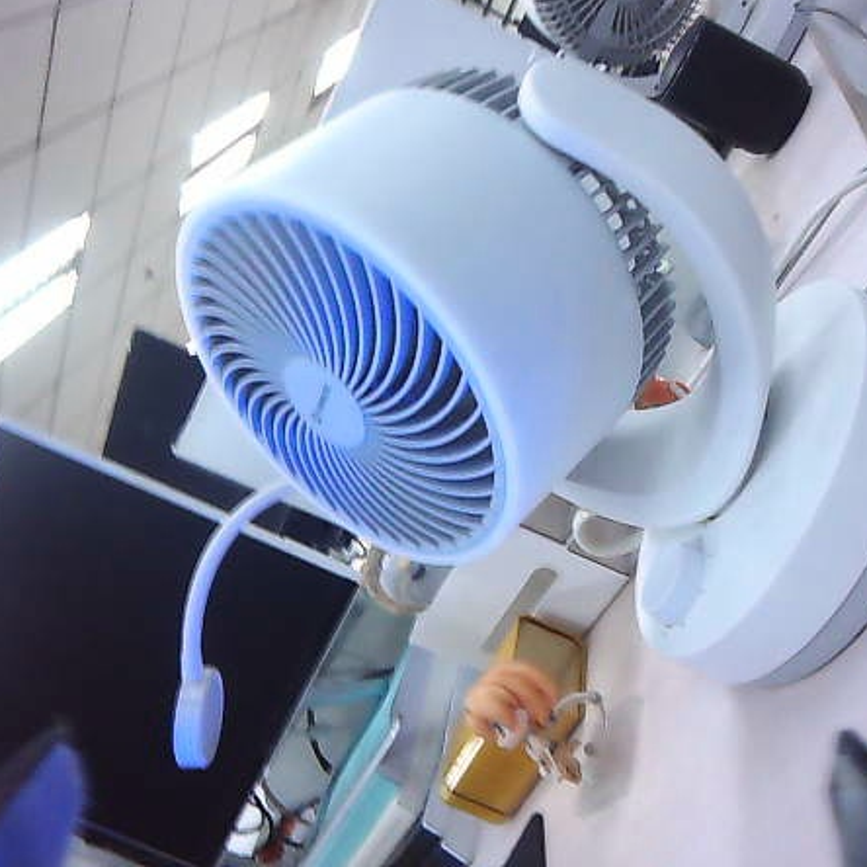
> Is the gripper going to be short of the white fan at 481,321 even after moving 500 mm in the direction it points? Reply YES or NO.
NO
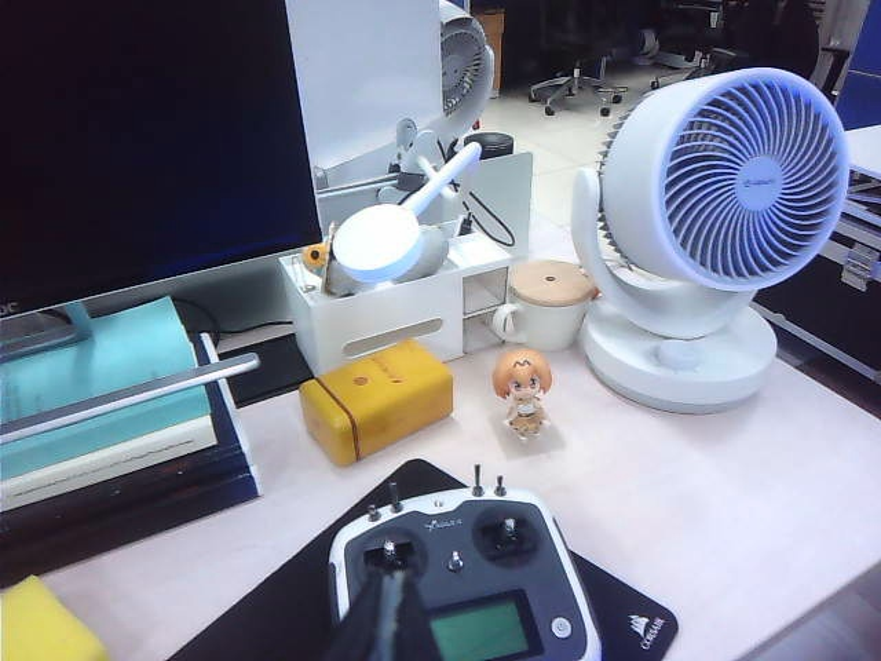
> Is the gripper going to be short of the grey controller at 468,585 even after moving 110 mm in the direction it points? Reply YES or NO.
YES
